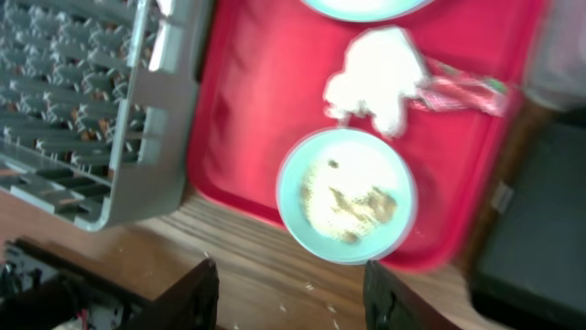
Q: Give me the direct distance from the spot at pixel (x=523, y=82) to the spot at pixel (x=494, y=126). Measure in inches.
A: 1.7 inches
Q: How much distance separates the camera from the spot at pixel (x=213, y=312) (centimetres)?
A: 9.2 centimetres
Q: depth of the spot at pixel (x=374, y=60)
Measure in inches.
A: 10.4 inches
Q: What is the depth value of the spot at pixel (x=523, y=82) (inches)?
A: 10.0 inches
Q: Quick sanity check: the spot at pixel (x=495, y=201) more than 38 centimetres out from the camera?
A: No
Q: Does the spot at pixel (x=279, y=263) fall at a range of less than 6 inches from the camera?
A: No
